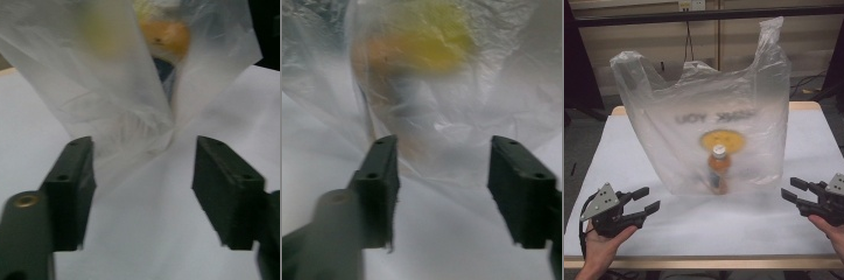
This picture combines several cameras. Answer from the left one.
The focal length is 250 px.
Question: Report the depth value at the spot at [214, 48]. Use cm. Answer in a sentence.
Answer: From the viewpoint of this photo, the spot at [214, 48] is 28.6 centimetres away.

Question: i need the depth for the spot at [42, 222]
Use cm. Answer in a sentence.
Answer: The picture puts the spot at [42, 222] at a depth of 5.9 centimetres.

Question: What's the range from the camera to the spot at [246, 116]? Use cm. Answer in a sentence.
Answer: Along the camera's viewing axis, the spot at [246, 116] is 38.8 centimetres out.

Question: Find the distance between the spot at [31, 116] and the camera. Use cm. Answer in a sentence.
Answer: Relative to the camera, the spot at [31, 116] sits at a depth of 34.1 centimetres.

Question: Any idea how far the spot at [246, 116] is from the spot at [31, 116]? Use cm. Answer in a sentence.
Answer: The vector from the spot at [246, 116] to the spot at [31, 116] has a length of 31.1 centimetres.

Question: Is the spot at [200, 163] or is the spot at [1, 142] the farther one from the camera? Answer in a sentence.
Answer: Of the spot at [200, 163] and the spot at [1, 142], the more distant from the viewpoint is the spot at [1, 142].

